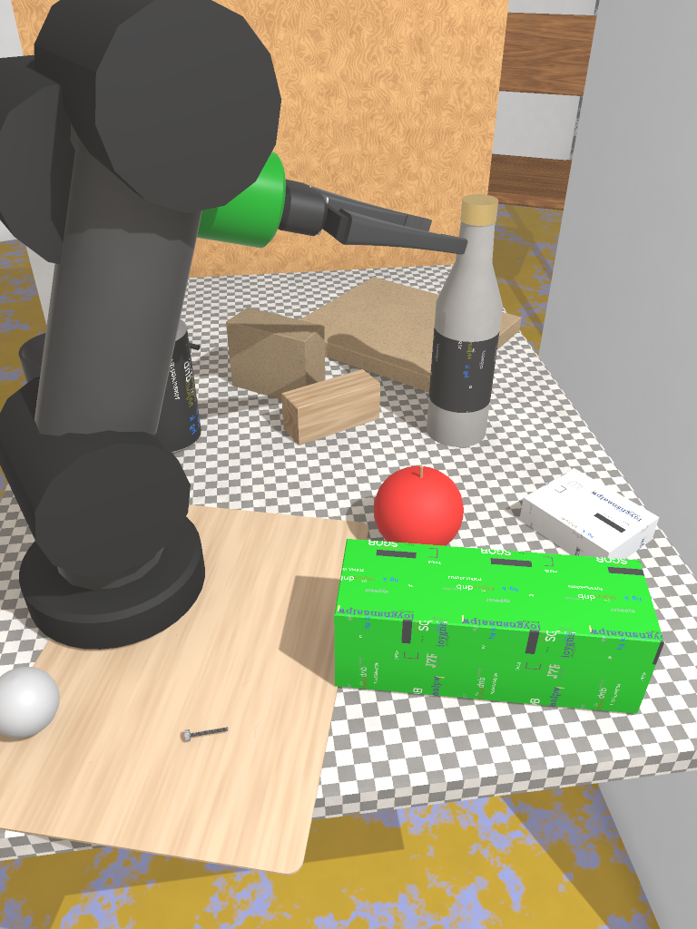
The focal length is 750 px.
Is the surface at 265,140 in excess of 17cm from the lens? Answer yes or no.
yes
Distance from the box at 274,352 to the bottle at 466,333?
21.3cm
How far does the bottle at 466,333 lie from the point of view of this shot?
66.2cm
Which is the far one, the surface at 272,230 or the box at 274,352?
the box at 274,352
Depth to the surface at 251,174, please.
41.2cm
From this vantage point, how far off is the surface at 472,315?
65.2cm
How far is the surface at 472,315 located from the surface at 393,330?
25.1cm
